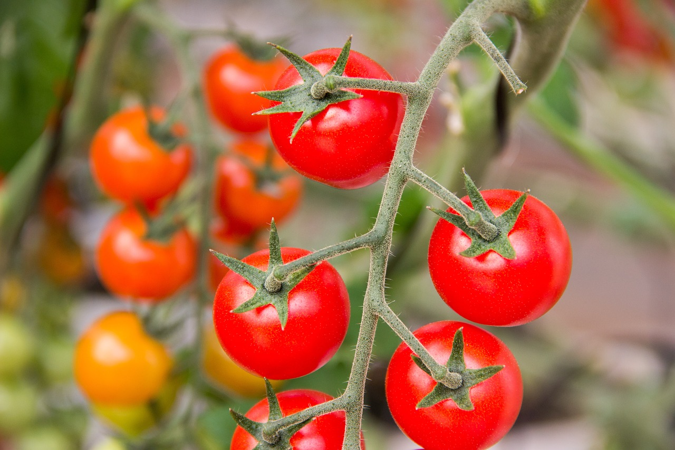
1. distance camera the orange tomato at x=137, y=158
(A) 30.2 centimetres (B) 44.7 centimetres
(A)
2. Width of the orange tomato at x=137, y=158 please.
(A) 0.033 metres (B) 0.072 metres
(A)
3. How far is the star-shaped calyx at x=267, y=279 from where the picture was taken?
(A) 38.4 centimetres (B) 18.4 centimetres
(B)
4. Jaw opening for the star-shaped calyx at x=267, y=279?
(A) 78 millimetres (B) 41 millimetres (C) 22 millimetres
(C)
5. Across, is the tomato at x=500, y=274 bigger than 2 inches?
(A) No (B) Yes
(A)
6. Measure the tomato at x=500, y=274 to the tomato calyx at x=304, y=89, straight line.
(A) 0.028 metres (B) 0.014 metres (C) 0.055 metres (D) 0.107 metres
(C)
